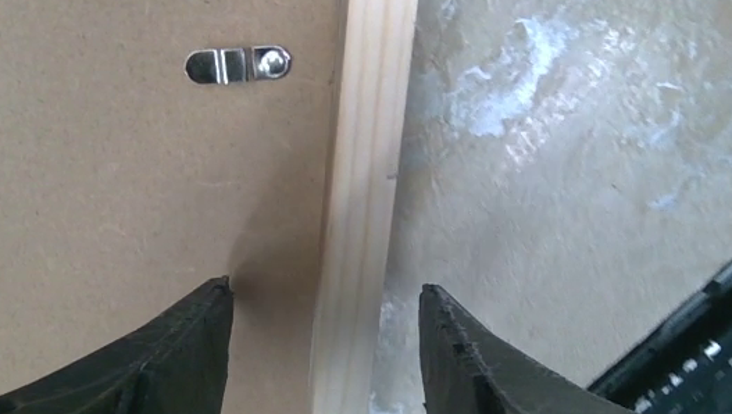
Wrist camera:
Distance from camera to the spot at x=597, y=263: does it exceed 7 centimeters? yep
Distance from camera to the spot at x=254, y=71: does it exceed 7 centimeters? yep
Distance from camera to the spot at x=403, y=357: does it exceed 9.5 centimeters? yep
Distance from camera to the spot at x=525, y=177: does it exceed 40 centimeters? nope
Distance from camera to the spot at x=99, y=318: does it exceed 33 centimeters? nope
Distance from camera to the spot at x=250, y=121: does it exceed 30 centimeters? nope
